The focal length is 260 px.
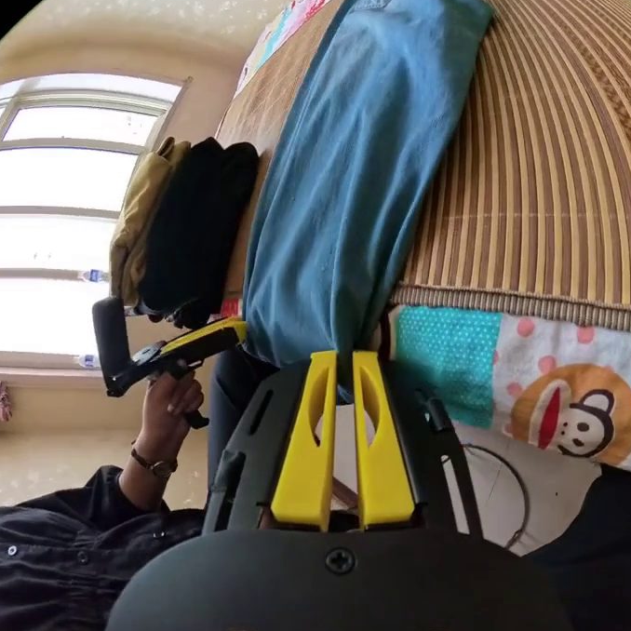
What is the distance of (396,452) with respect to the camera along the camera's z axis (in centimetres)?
6.7

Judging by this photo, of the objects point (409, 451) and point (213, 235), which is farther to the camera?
point (213, 235)

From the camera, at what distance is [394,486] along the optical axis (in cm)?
5.7

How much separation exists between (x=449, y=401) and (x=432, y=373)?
2.2 centimetres

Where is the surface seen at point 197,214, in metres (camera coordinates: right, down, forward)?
(-0.215, -0.189, 0.447)

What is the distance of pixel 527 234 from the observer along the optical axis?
107mm

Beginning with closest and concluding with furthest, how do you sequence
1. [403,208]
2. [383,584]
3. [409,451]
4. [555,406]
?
[383,584] < [409,451] < [555,406] < [403,208]

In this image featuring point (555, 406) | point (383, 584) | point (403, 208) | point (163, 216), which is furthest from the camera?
point (163, 216)

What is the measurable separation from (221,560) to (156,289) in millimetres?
494

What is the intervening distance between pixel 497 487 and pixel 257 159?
3.379 ft

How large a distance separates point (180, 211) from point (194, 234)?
0.167 ft

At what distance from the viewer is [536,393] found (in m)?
0.10

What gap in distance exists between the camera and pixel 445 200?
0.15 metres

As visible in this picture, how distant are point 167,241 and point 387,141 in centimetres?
41.1

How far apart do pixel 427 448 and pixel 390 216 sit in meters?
0.14

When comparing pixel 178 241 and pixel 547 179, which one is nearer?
pixel 547 179

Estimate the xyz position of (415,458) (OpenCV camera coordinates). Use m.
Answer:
(0.028, 0.040, 0.064)

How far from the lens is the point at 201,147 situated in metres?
0.43

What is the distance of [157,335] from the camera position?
56.90 inches

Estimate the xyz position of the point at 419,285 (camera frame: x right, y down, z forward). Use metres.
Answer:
(0.064, -0.020, 0.155)

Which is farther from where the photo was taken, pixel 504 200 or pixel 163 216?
pixel 163 216

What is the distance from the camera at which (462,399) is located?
0.14 meters

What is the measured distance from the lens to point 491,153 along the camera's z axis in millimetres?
125
